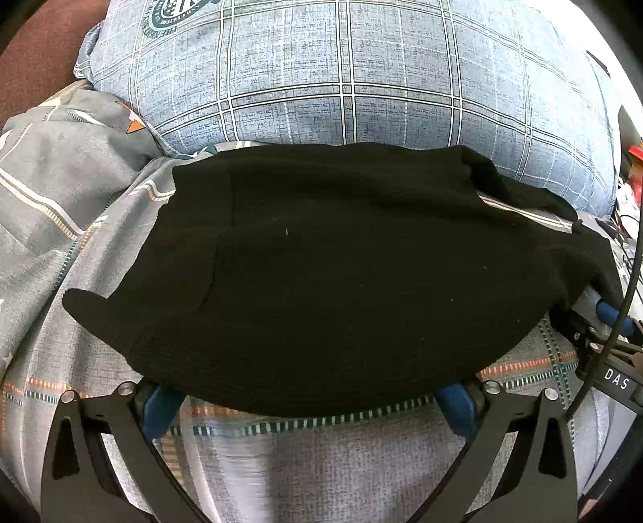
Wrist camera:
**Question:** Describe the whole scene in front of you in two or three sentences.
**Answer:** A black garment is spread over a grey bed cover with striped, stitched-looking lines in orange, green and white. Behind it is a light blue plaid pillow with a round dark green emblem near its top left. My two dark gripper jaws with blue pads come in from the lower edge, and a black cable runs down the right side.

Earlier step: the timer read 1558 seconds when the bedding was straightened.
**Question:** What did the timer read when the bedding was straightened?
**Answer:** It read 1558 seconds.

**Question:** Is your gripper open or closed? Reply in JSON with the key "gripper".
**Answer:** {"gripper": "open"}

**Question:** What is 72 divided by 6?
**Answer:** 72 divided by 6 is 12.

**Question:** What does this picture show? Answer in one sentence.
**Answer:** A piece of black clothing lies on grey patterned bedding in front of a blue plaid pillow, with gripper jaws reaching in from the bottom.

**Question:** Tell which is farther away: the grey patterned bed cover at column 322, row 463 or the spot at column 133, row 275.
**Answer:** The spot at column 133, row 275

